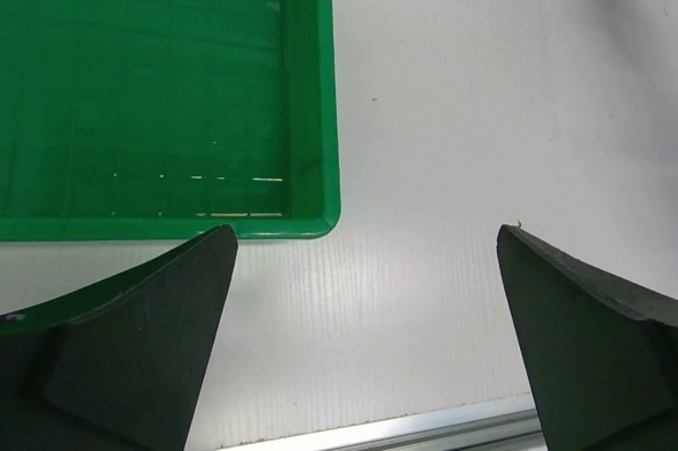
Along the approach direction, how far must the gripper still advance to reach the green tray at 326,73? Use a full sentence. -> Counting only the direction the gripper points, the green tray at 326,73 is ahead of the jaw tips by 159 millimeters.
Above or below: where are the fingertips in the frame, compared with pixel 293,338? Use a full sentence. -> In the frame, the fingertips are above pixel 293,338.
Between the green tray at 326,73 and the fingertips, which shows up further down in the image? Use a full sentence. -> In the image, the fingertips appear further down.
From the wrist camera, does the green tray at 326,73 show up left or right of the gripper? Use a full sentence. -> To grasp the green tray at 326,73, the jaws have to slide left.
